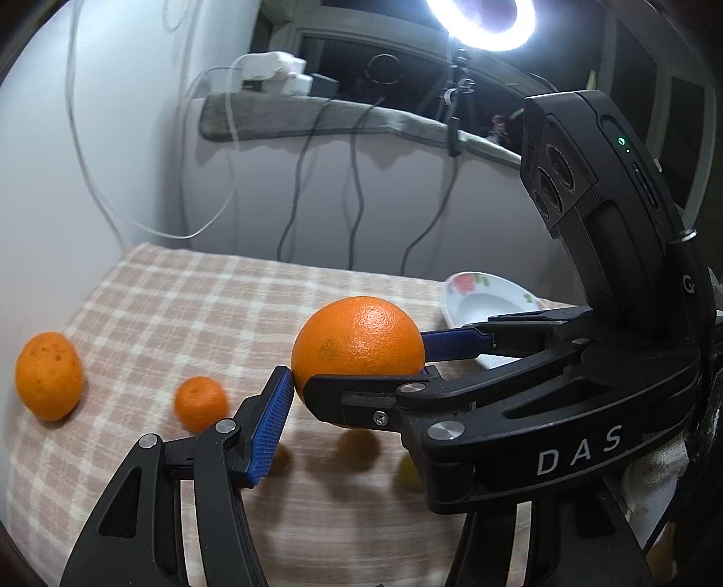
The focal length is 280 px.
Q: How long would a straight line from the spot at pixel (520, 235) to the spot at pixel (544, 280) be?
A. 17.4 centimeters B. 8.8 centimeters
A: A
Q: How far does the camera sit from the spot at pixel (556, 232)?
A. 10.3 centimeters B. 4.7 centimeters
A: A
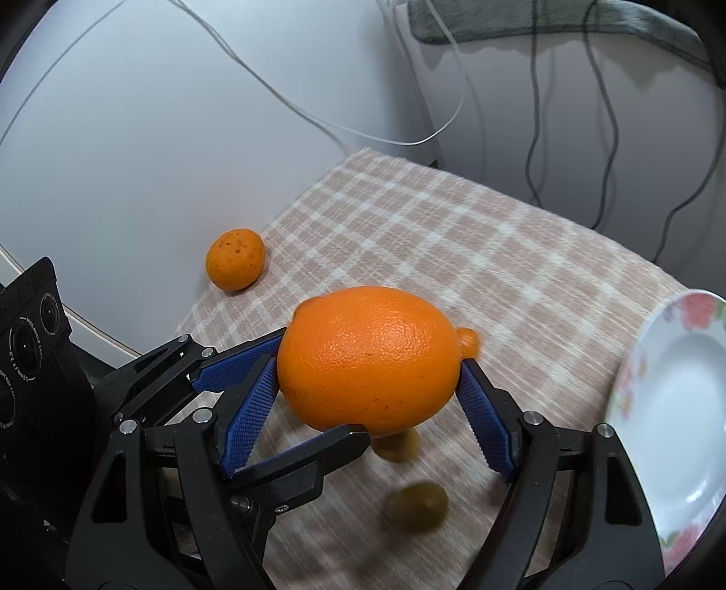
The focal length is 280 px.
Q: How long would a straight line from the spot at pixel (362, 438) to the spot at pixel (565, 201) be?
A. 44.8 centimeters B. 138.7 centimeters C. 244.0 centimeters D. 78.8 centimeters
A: A
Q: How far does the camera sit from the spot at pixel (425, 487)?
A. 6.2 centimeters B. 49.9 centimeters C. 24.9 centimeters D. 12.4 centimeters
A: D
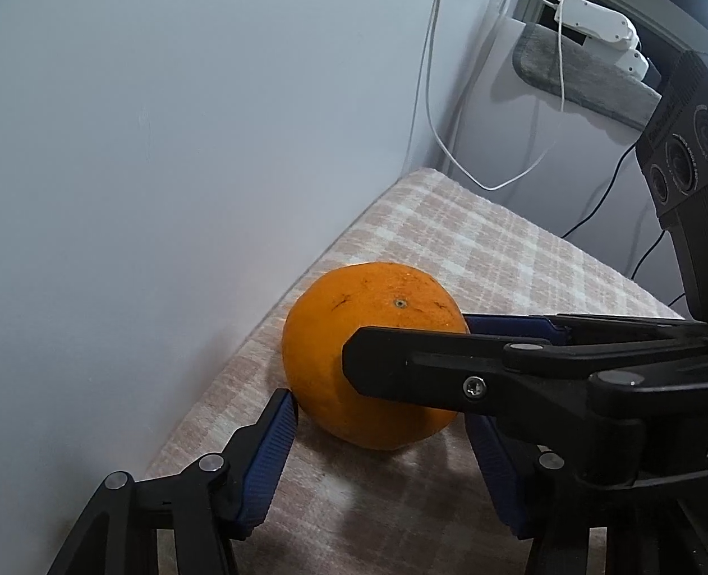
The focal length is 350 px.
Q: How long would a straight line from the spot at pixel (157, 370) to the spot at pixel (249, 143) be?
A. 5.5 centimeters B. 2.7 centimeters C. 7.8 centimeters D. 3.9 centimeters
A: C
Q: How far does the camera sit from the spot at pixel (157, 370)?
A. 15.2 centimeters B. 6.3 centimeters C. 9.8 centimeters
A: C
